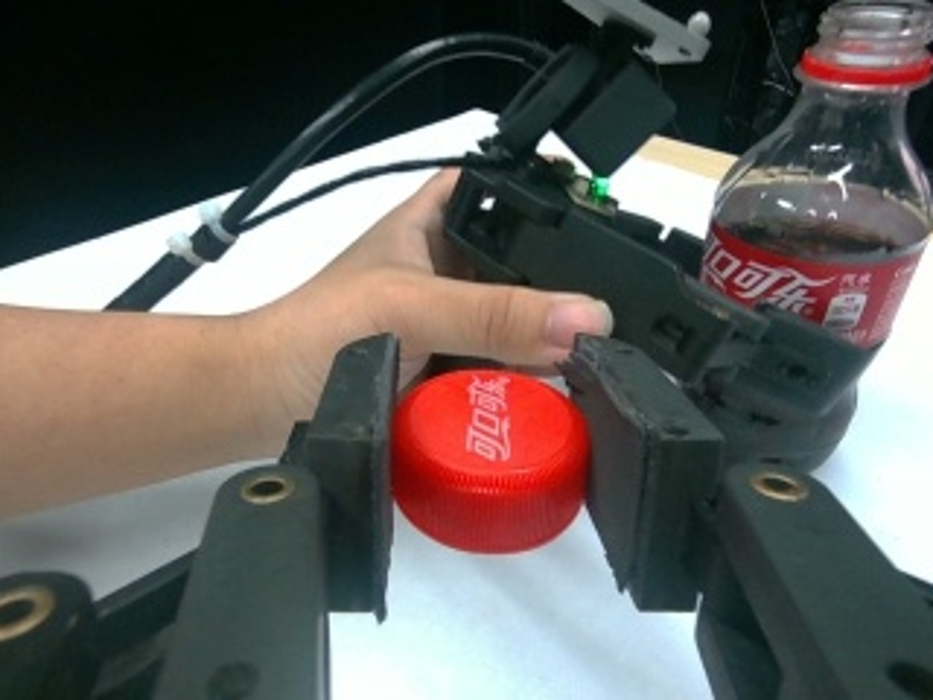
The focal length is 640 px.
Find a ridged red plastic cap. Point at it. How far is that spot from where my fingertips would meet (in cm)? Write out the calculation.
Where the fingertips would meet: at (477, 386), depth ≈ 11.2 cm
Ridged red plastic cap: at (488, 462), depth ≈ 8.4 cm
Forward = object depth - fingertip depth = 8.4 - 11.2 = -2.8 cm
Right of the fingertips ≈ -0.1 cm
Down from the fingertips ≈ 0.8 cm
Total distance = √(forward² + right² + down²) = √((-2.8)² + (-0.1)² + 0.8²) = 2.9 cm
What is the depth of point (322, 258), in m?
0.41
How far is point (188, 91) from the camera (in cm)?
100.8
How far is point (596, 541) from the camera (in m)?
0.23
